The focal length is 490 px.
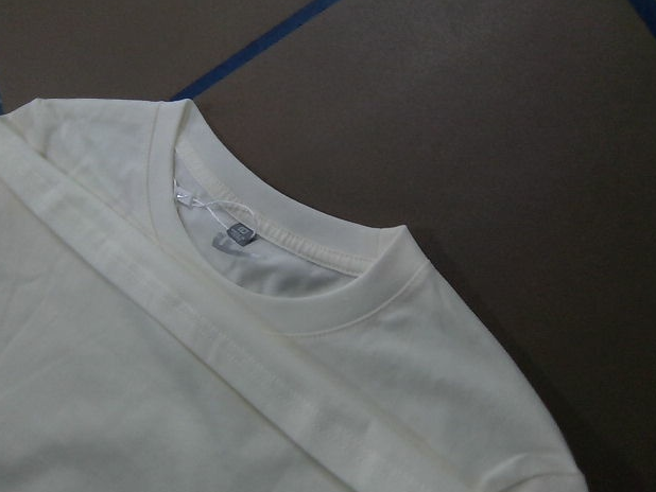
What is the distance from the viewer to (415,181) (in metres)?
0.265

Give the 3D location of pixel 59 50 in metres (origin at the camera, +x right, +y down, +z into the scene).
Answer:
(-0.201, -0.147, 0.366)

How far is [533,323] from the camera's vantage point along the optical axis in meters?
0.237

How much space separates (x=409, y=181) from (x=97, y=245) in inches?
8.18

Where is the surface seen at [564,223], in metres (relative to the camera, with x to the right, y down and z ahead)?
(0.115, -0.011, 0.238)

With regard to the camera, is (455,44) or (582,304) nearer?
(582,304)

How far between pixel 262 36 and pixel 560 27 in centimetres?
17.2

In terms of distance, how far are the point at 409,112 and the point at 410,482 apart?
0.628 feet

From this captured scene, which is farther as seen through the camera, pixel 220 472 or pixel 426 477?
pixel 220 472

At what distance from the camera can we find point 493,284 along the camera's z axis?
245mm

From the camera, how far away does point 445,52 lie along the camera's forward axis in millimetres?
267

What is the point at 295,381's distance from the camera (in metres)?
0.267

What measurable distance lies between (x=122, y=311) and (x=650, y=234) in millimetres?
296

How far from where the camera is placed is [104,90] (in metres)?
0.347

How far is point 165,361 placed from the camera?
11.71 inches

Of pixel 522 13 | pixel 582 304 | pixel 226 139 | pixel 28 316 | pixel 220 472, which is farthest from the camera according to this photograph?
pixel 28 316

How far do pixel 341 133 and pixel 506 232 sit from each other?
4.22 inches

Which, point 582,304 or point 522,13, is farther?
point 522,13

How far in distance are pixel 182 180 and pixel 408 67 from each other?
0.504 ft

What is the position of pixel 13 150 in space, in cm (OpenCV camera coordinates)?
(-23.6, -7.2, 36.7)

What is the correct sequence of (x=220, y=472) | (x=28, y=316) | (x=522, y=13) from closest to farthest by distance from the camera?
(x=522, y=13), (x=220, y=472), (x=28, y=316)

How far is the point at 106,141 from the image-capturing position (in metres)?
0.335

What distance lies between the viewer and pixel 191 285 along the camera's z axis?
0.973 feet
